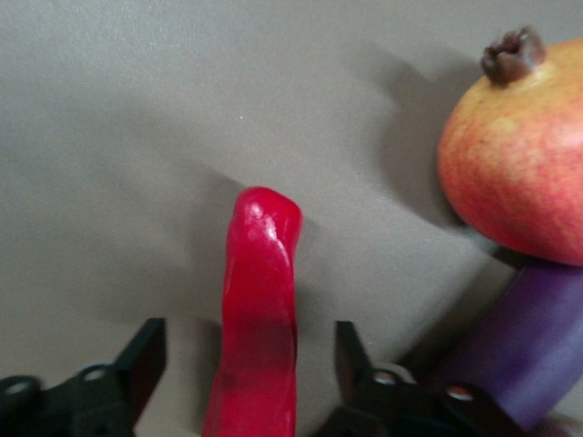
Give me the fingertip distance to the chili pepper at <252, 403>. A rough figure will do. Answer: 3cm
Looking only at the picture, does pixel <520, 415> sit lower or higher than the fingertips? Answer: lower
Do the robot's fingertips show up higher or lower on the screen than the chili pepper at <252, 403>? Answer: higher
